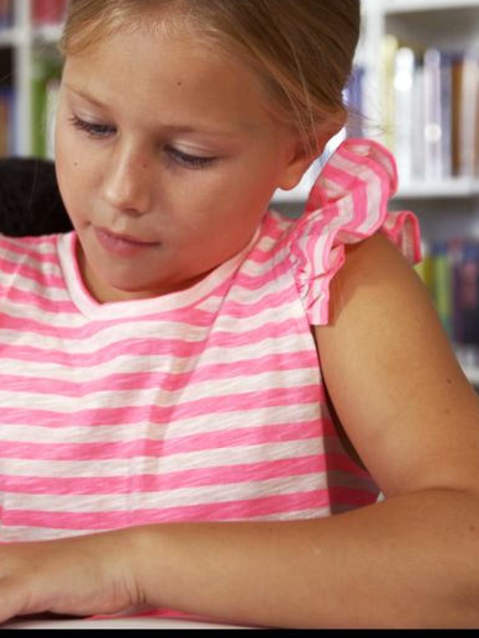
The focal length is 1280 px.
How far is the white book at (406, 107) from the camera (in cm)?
250.6
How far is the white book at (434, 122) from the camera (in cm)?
249.4
